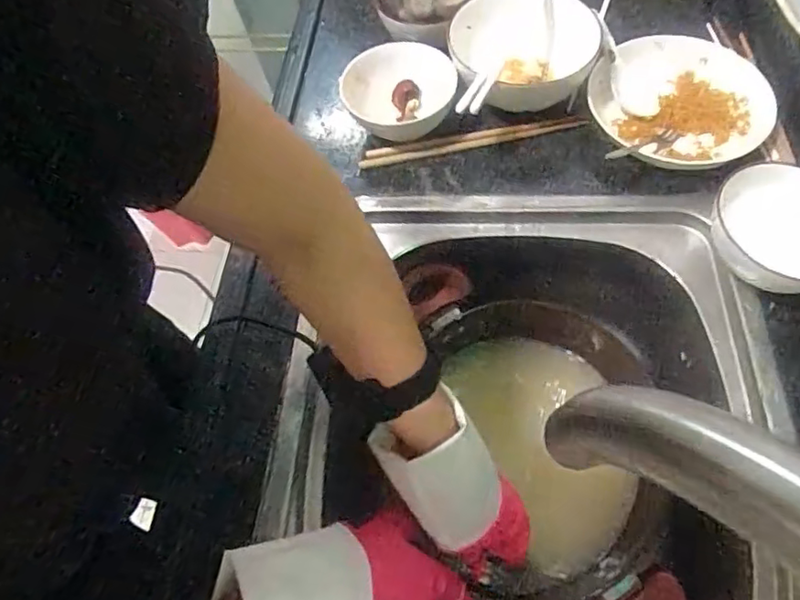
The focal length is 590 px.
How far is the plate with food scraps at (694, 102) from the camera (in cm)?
57.6
